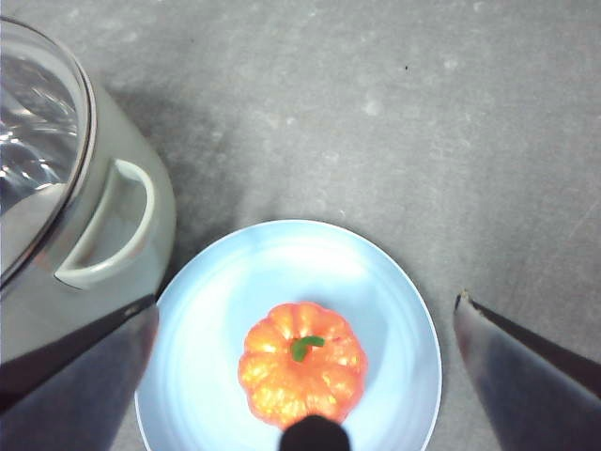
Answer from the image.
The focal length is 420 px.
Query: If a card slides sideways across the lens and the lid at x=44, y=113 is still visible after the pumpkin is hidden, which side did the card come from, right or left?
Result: right
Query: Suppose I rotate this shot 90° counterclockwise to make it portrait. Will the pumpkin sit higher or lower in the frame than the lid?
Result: higher
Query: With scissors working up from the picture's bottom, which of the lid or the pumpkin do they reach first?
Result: the pumpkin
